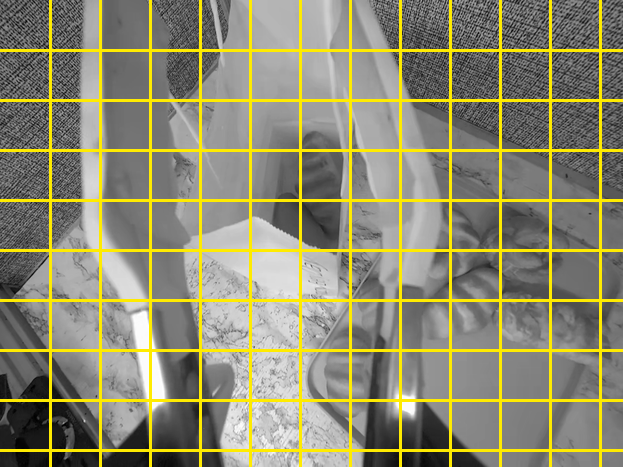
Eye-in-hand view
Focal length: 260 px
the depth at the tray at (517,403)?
13.9 inches

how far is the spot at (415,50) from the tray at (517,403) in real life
20.1 inches

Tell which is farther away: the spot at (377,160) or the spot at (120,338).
The spot at (120,338)

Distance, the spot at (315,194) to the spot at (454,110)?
12.7 inches

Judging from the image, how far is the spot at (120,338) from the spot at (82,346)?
2.8 inches

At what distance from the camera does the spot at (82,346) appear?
16.4 inches

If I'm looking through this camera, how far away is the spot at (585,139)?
16.2 inches

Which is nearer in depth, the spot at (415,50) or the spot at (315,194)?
The spot at (315,194)

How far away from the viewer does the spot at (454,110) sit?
19.3 inches

